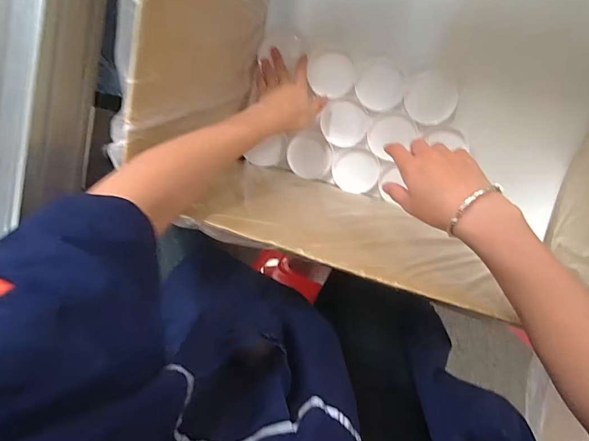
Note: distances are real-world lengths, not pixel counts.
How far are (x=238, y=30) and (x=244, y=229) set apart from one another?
0.912 ft

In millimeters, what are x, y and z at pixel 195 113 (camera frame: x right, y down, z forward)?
(-115, -128, 424)

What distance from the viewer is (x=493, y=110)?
524 mm

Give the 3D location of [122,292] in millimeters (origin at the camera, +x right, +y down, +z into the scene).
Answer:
(-95, 39, 212)

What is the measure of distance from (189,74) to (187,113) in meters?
0.042

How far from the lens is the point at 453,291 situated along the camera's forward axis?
0.332 meters

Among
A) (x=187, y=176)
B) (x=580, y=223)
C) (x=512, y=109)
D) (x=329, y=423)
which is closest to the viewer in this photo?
(x=329, y=423)

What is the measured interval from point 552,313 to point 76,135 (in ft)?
1.714

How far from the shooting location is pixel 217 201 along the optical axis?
39.2cm

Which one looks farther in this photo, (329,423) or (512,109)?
(512,109)

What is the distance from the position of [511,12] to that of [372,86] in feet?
0.754

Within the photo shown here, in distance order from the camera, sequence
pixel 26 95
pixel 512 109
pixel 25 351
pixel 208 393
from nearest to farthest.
pixel 25 351
pixel 208 393
pixel 26 95
pixel 512 109

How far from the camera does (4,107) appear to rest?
1.270ft

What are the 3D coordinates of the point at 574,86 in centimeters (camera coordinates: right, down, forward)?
(39.0, -18.7, 45.7)

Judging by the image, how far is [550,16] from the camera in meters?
0.452

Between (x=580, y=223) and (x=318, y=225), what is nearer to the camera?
(x=318, y=225)

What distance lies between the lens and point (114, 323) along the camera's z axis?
0.658 ft

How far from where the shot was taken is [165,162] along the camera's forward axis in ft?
1.008

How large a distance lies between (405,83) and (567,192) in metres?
0.289

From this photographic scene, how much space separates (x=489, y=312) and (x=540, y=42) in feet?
1.340

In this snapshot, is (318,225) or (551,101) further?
(551,101)

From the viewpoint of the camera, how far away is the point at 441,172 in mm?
318

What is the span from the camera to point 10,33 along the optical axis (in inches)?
14.69
